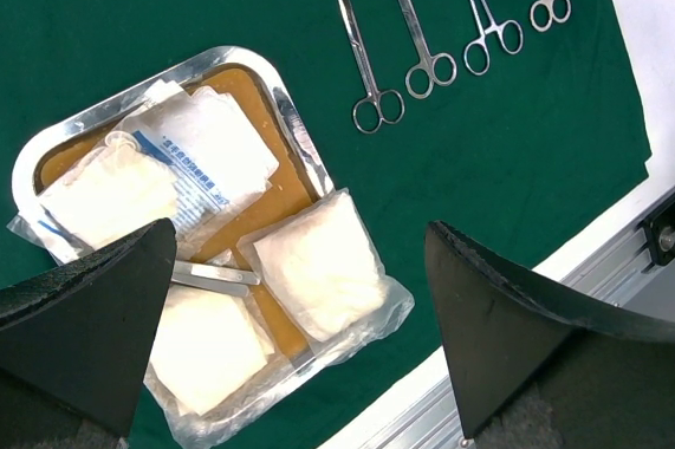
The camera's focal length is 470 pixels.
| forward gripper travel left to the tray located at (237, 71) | 7.3 inches |
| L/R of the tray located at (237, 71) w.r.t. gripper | left |
